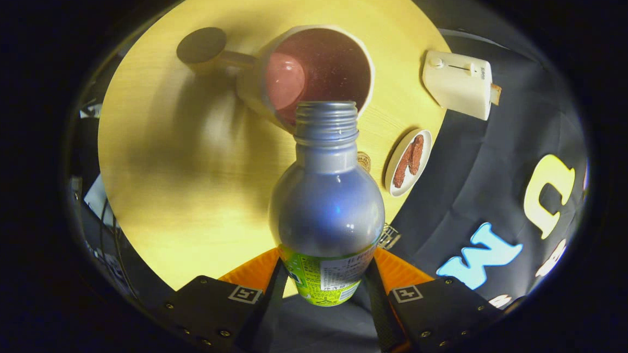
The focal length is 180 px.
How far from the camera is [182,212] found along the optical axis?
0.657ft

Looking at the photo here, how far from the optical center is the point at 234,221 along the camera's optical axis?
25.4 cm

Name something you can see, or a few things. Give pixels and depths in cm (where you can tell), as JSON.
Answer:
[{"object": "bottle", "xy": [327, 202], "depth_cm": 7.2}, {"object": "round yellow table", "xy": [181, 181], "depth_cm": 18.3}, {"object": "cup", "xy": [311, 72]}, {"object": "small white plate", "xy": [408, 162], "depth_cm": 41.6}, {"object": "dark round coaster", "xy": [201, 45]}, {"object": "small round sticker", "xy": [364, 161]}]

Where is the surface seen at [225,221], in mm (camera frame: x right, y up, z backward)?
(-139, -80, -245)

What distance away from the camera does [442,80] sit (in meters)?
0.245

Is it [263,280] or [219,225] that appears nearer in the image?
[263,280]

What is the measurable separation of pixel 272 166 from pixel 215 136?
0.303 feet

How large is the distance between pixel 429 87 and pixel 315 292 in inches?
18.80

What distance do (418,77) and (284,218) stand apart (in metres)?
0.440

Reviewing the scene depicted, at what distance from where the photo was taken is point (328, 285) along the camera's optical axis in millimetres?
94

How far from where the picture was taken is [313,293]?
0.106m

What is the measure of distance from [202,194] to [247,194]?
67mm

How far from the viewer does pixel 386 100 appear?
0.289m

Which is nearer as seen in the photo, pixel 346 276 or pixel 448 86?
pixel 346 276

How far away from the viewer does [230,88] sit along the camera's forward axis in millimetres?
164

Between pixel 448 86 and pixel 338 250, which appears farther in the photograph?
pixel 448 86

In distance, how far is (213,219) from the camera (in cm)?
23.2

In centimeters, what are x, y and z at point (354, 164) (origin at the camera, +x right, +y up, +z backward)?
(1.9, 0.6, -8.0)
